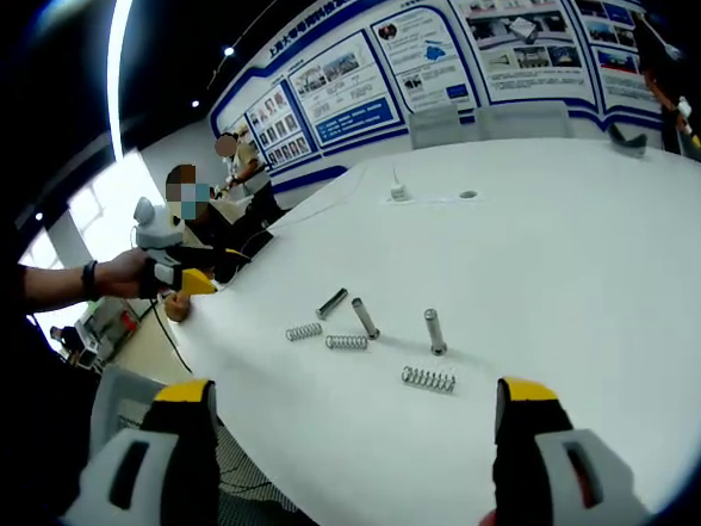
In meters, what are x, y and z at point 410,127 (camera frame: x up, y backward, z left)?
(1.147, -1.849, -0.499)

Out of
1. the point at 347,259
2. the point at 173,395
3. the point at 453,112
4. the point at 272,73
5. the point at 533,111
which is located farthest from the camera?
the point at 272,73

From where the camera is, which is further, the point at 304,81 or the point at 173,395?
the point at 304,81

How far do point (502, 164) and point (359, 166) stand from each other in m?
0.76

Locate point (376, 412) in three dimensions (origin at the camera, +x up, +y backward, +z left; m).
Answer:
(-0.142, -0.208, -0.024)

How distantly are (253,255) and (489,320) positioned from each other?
65.4 centimetres

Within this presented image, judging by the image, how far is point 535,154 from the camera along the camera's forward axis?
1.851 ft

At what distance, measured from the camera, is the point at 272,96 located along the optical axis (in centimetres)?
265.0

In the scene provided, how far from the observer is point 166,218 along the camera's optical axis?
0.28 metres

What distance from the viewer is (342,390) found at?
24.3cm

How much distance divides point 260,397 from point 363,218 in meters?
0.46

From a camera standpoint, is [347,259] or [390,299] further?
[347,259]

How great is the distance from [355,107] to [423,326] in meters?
2.58

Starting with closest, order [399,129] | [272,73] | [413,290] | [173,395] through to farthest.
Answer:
[173,395]
[413,290]
[399,129]
[272,73]

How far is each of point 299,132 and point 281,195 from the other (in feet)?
4.13

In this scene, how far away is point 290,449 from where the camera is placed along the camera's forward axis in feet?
0.65

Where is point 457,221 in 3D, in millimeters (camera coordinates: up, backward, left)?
(77, -427, -195)

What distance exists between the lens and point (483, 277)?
29.2 cm

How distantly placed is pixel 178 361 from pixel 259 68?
3.55m

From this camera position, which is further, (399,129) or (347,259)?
(399,129)

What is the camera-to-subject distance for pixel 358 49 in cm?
173.5

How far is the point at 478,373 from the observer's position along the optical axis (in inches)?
7.71

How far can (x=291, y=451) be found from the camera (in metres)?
0.20
